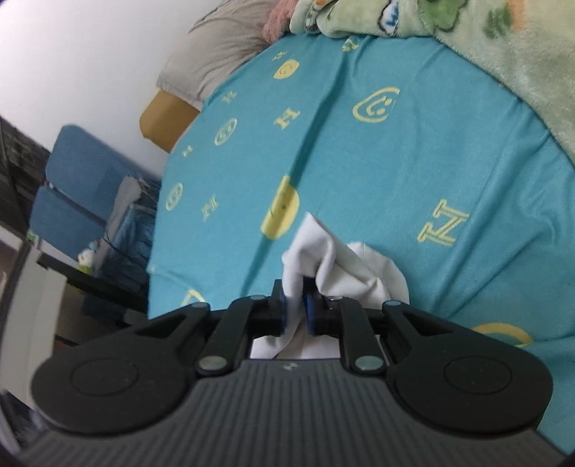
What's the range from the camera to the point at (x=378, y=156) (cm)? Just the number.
26.9
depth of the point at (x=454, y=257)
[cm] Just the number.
15.6
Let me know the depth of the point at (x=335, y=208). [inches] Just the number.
10.4
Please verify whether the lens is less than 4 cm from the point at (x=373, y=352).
Nope
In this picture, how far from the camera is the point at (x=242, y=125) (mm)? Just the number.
522
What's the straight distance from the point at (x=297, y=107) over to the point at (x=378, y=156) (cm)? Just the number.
20.6
